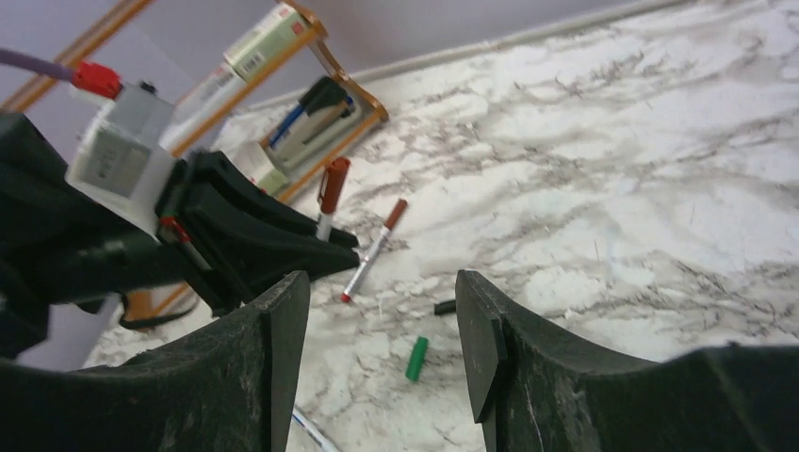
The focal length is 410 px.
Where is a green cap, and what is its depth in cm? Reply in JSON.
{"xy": [420, 348], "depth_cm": 39.0}
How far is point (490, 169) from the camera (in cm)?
48.0
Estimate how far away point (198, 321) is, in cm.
57.7
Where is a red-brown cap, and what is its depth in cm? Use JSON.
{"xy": [334, 178], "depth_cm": 25.0}
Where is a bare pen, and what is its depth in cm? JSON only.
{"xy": [389, 223], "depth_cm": 49.4}
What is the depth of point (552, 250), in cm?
39.0
